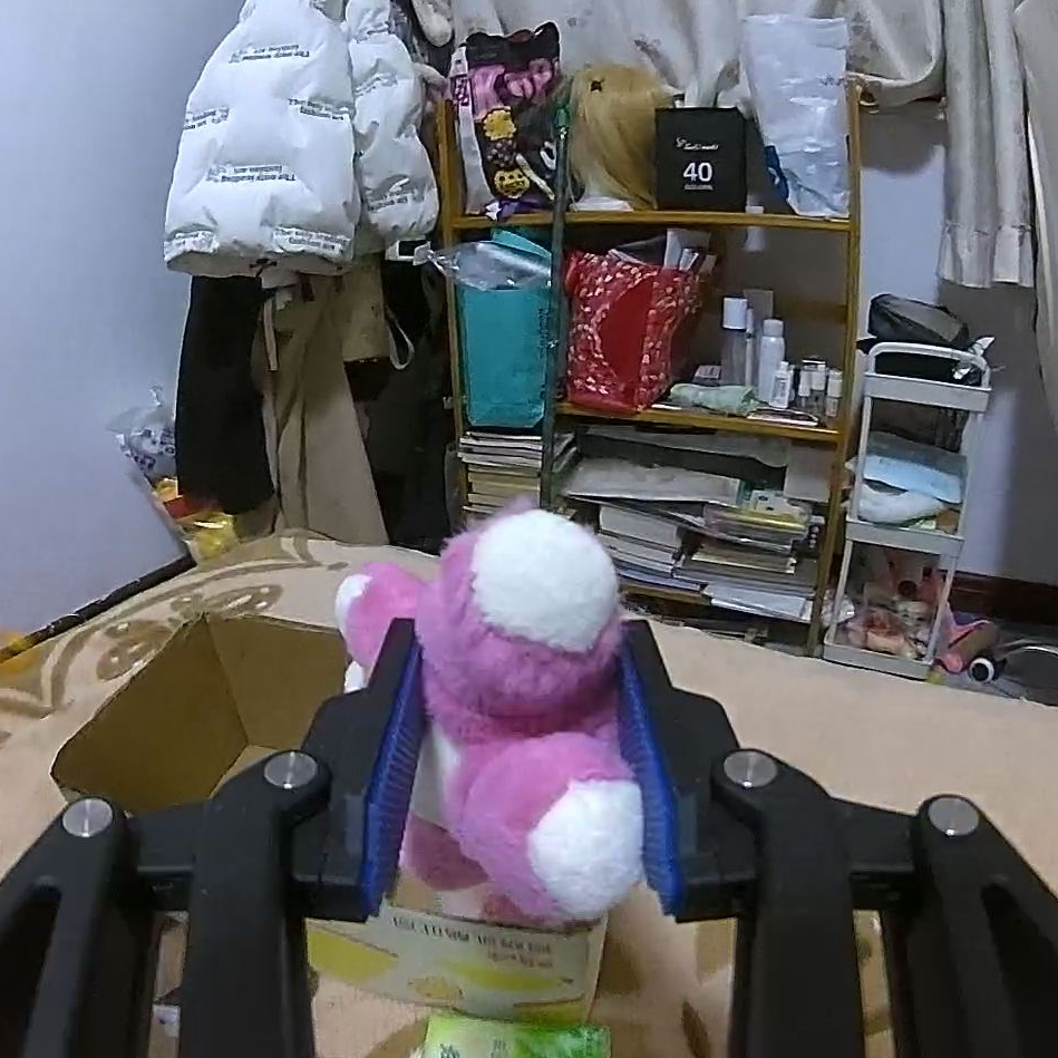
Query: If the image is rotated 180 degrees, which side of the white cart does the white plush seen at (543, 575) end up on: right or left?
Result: right
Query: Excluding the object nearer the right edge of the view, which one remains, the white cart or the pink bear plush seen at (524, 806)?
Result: the pink bear plush
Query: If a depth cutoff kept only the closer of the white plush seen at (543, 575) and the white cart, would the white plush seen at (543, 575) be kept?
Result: yes
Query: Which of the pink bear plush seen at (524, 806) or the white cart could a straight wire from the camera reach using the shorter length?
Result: the pink bear plush
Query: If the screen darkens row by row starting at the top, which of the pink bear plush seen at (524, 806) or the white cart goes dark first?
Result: the white cart
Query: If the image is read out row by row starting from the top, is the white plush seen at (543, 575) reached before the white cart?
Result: no
